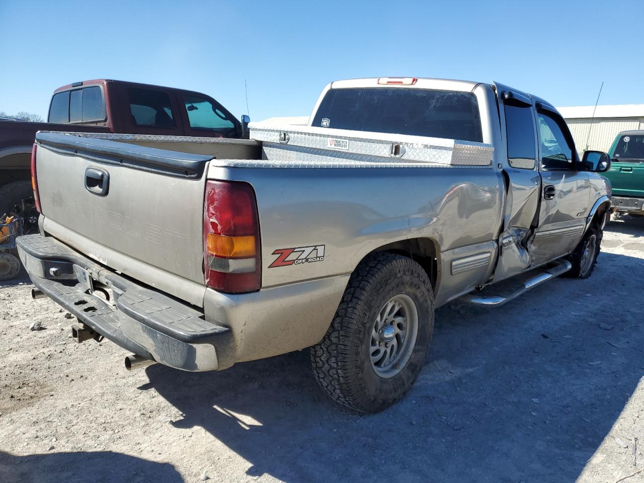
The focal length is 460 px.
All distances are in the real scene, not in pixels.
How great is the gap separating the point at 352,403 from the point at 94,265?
5.57 feet

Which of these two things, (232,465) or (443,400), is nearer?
(232,465)

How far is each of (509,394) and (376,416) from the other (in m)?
1.00

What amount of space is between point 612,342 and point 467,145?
2.36m

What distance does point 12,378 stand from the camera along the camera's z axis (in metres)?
3.04

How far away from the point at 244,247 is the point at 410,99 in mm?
2586

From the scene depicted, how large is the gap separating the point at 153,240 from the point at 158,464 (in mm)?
1125

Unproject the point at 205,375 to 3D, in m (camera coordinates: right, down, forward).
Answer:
(-0.81, 0.92, 3.16)

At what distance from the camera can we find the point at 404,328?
9.68 feet

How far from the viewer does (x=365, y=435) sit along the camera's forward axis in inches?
102

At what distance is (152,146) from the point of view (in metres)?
3.53

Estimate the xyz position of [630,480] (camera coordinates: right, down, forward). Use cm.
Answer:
(157, 122, 233)

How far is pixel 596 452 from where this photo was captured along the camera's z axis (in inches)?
100.0

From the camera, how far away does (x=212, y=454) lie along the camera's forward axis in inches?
94.0

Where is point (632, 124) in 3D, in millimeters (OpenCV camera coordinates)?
(14611, -5501, 21484)

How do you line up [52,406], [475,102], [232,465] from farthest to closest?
[475,102], [52,406], [232,465]

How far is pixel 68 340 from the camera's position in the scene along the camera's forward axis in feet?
11.8

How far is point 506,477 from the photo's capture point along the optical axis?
2.33 m

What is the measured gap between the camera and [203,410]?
2773mm

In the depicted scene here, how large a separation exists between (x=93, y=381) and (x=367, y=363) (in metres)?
1.84

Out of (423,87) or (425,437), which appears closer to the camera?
(425,437)

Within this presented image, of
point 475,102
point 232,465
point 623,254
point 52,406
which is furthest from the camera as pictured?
point 623,254

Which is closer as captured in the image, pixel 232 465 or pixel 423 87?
pixel 232 465
